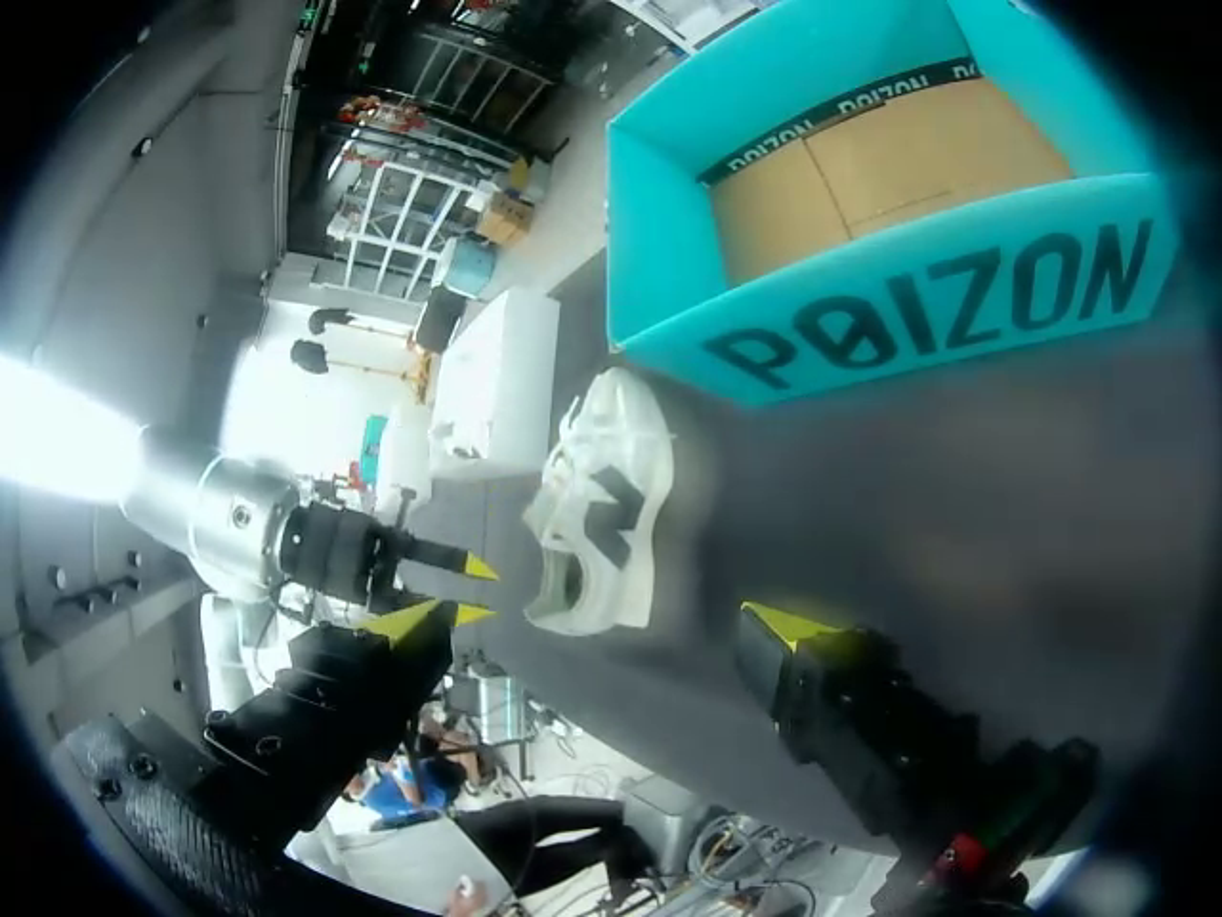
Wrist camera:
Suppose the picture is drawn on a screen starting at its top row. Which shows up first, the shoebox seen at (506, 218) or the shoe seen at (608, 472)?
A) the shoe
B) the shoebox
B

In a y-up frame laid over the photo, is the y component of the offset vector from the shoe toward the shoebox positive or negative?
A) negative
B) positive
B

Would a stick that only spans the distance from the camera to the shoe be long enough to touch the shoebox from the camera?
A) no
B) yes
A

